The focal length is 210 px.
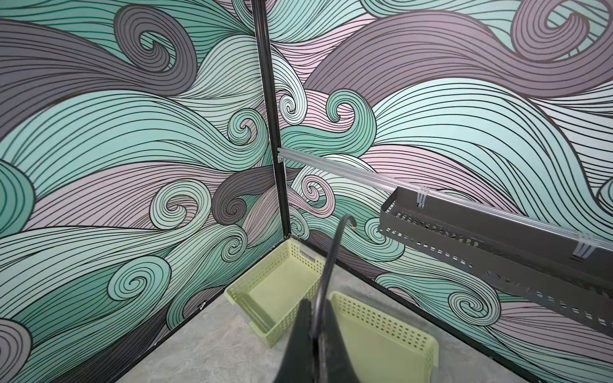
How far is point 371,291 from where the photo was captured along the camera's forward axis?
2.531 feet

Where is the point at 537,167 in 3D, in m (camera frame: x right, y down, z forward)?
(0.431, -0.040, 0.409)

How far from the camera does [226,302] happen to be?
28.63 inches

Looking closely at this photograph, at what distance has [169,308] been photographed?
26.47 inches

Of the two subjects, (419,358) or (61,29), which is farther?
(419,358)

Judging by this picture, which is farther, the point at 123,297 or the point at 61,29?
the point at 123,297

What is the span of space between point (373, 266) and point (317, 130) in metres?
0.478

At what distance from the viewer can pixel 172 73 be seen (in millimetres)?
523

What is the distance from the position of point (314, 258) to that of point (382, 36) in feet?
2.145

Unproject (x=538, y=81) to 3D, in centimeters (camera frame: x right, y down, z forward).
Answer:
(39.0, -17.3, 36.9)

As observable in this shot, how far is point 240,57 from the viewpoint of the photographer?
643 mm

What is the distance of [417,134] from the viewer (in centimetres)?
51.9

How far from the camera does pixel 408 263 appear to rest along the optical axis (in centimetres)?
66.9

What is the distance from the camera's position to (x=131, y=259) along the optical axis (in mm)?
560

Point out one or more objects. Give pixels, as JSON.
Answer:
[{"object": "black cable", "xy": [331, 252]}]

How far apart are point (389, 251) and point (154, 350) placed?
745 mm

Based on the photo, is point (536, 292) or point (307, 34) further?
point (307, 34)

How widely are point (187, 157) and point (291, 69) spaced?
396mm
